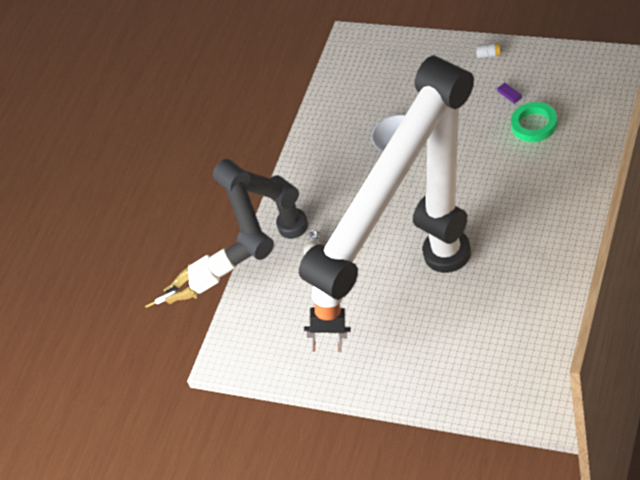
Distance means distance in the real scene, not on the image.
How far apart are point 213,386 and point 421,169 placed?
0.760m

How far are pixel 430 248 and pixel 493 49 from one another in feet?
2.153

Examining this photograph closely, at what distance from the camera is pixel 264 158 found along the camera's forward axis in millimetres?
4734

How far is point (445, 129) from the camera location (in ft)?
10.268

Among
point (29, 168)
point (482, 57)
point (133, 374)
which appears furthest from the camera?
point (29, 168)

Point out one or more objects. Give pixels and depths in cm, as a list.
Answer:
- battery [488, 50]: 378.8 cm

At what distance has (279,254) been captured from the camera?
3545 mm

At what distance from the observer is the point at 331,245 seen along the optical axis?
3.050 metres

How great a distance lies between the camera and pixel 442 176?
3.215 meters

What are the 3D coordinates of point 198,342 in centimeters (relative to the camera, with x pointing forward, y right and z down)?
(433.4, -36.0, 30.4)

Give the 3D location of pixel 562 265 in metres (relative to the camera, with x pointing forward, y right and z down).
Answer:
(3.364, 0.557, 0.059)

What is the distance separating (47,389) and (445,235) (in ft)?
5.163

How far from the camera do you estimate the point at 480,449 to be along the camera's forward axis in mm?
3934

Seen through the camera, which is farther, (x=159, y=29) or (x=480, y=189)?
(x=159, y=29)

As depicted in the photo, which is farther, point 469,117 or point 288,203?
point 469,117

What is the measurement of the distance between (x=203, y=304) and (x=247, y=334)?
40.05 inches

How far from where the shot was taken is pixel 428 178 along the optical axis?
10.645ft

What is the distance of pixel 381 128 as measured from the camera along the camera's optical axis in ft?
12.179
